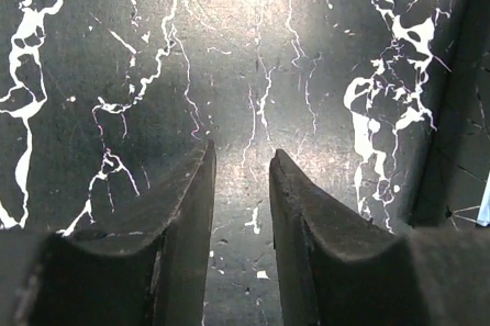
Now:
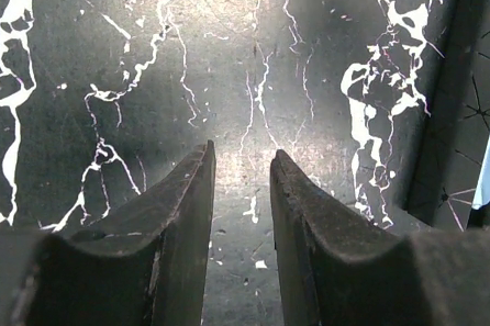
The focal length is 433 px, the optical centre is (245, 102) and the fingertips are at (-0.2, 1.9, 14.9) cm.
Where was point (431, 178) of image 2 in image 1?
[435, 194]
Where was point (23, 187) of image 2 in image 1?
[34, 194]
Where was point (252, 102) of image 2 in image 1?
[254, 115]
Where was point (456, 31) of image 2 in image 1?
[463, 45]
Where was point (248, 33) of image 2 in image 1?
[251, 48]
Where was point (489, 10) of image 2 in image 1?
out of view
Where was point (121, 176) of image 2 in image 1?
[126, 185]
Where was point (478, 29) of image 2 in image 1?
[485, 43]
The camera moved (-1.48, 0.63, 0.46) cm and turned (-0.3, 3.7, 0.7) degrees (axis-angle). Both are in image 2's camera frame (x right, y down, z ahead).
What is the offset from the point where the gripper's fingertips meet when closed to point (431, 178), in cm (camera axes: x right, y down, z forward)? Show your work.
Match in image 1: (435, 194)
Lens distortion: small
Without the rotation = (435, 194) rotated by (0.3, -3.7, -0.7) degrees = (403, 187)
Disparity in x = 403 - 431 = -28 px
Pixels from centre = 403 - 245 = 158 px
Depth = (focal length × move right - pixels from centre × move ahead) / disparity = (433 × (-1.48) - 158 × 0.46) / (-28) = (-640.84 - 72.68) / (-28) = -713.52 / (-28) = 25.5 cm
Right of the camera = (x - centre x) × depth / focal length = (431 - 245) × 25.5 / 433 = 11.0 cm
Down from the camera = (y - centre y) × depth / focal length = (178 - 102) × 25.5 / 433 = 4.5 cm
Offset = (right, down, depth) - fingertips = (11.0, 4.5, 25.5) - (-0.2, 1.9, 14.9) = (11.2, 2.6, 10.6) cm
If I closed now, would that point be between the fingertips? no
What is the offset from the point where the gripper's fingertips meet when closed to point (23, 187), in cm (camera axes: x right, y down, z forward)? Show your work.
Match in image 1: (34, 194)
Lens distortion: small
Without the rotation = (34, 194) rotated by (0.3, -3.7, -0.7) degrees = (0, 198)
Disparity in x = 0 - 23 = -23 px
Pixels from centre = 0 - 245 = -245 px
Depth = (focal length × move right - pixels from centre × move ahead) / disparity = (433 × (-1.48) - (-245) × 0.46) / (-23) = (-640.84 - (-112.7)) / (-23) = -528.14 / (-23) = 23.0 cm
Right of the camera = (x - centre x) × depth / focal length = (23 - 245) × 23.0 / 433 = -11.8 cm
Down from the camera = (y - centre y) × depth / focal length = (187 - 102) × 23.0 / 433 = 4.5 cm
Offset = (right, down, depth) - fingertips = (-11.8, 4.5, 23.0) - (-0.2, 1.9, 14.9) = (-11.6, 2.6, 8.1) cm
If I closed now, would that point be between the fingertips? no
